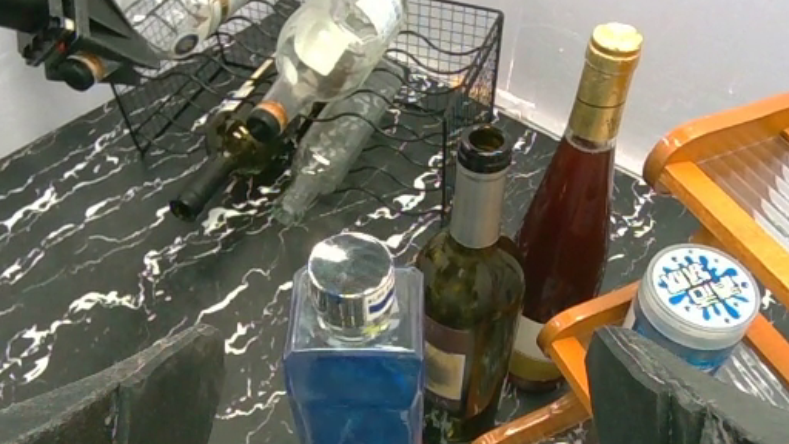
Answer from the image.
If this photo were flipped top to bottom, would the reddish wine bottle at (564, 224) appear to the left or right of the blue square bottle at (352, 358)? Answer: right
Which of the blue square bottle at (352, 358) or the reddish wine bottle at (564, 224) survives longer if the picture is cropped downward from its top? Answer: the blue square bottle
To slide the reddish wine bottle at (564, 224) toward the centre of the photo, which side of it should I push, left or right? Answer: right
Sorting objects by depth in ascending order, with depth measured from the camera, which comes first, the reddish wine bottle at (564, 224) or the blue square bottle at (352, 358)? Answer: the blue square bottle
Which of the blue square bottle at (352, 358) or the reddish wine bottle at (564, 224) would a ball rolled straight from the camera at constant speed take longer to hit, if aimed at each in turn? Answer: the reddish wine bottle
